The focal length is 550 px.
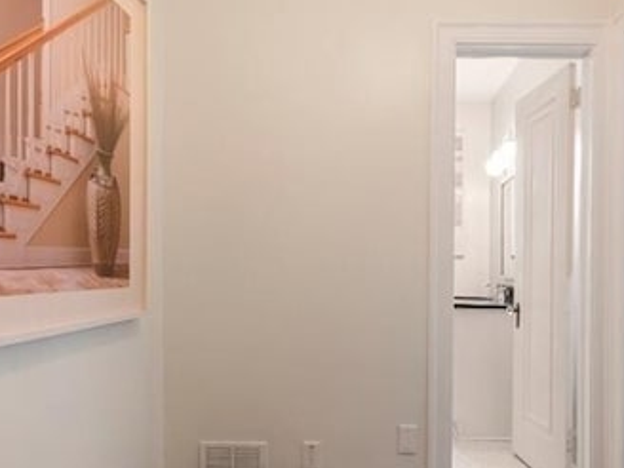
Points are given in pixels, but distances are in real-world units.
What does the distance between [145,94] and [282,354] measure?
1.26 metres

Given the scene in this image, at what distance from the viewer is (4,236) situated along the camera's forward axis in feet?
4.94

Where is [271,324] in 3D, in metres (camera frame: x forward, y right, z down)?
(2.55, -0.18, 0.43)

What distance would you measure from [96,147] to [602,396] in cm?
228

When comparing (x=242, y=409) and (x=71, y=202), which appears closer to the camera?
(x=71, y=202)

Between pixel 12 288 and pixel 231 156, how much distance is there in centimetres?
130

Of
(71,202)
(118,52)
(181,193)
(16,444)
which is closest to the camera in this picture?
(16,444)

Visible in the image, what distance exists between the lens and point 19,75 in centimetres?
159

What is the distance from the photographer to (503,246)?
436 centimetres

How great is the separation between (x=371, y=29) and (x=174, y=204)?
120cm

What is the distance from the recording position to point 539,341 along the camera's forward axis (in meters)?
2.90

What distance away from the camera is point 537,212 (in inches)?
119

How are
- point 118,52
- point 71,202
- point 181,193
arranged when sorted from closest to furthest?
1. point 71,202
2. point 118,52
3. point 181,193

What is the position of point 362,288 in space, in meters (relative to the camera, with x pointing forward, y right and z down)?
(2.51, 0.24, 0.26)

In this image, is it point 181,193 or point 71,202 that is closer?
point 71,202

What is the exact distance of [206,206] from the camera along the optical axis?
263 centimetres

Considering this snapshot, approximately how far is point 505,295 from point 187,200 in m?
2.42

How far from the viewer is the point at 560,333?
2.66 meters

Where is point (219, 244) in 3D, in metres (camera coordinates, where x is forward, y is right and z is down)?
(2.61, -0.41, 0.06)

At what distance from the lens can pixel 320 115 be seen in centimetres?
260

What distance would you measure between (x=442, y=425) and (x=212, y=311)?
46.5 inches

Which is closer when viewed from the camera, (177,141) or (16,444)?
(16,444)

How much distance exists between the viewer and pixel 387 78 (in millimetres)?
2582
